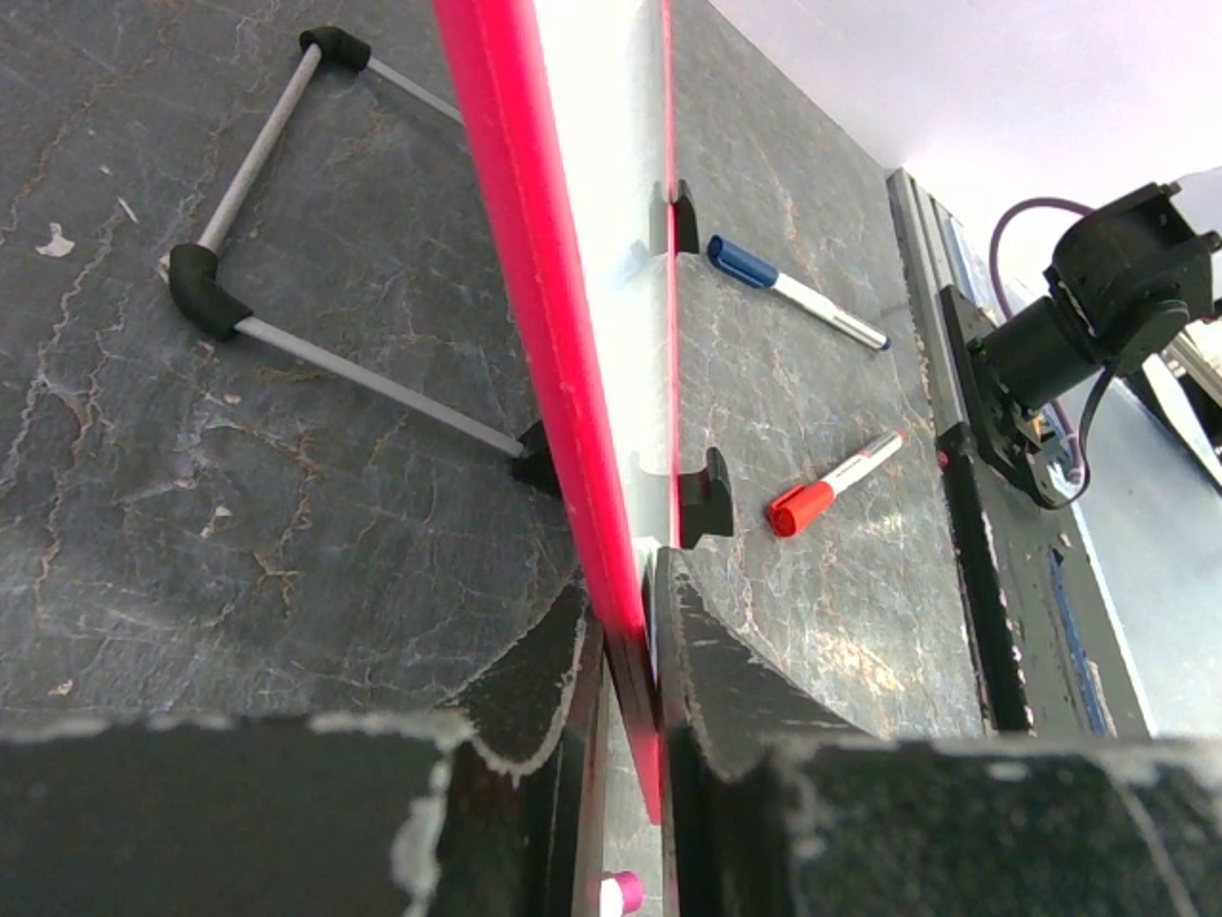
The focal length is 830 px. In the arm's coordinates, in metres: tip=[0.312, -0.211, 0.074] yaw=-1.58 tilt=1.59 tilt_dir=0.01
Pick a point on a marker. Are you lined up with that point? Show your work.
Marker: at (736, 262)
Where the gripper would land if lowered straight down: (460, 707)
Gap right in the picture ≈ 0.108 m
Gap up in the picture ≈ 0.261 m
Picture right, in the arm's axes = (cos(yaw), sin(yaw)) = (cos(-1.58), sin(-1.58)) = (-0.009, -1.000)
Picture up, in the arm's axes = (-sin(yaw), cos(yaw)) = (1.000, -0.009)
Move = gap right × picture right + gap up × picture up = 0.108 × (-0.009, -1.000) + 0.261 × (1.000, -0.009) = (0.260, -0.110) m
New position = tip + move = (0.312, -0.211) + (0.260, -0.110) = (0.572, -0.321) m
Length of the move = √(0.260² + (-0.110)²) = 0.282 m
Lined up (within 0.02 m)? 0.282 ≥ 0.02, so no
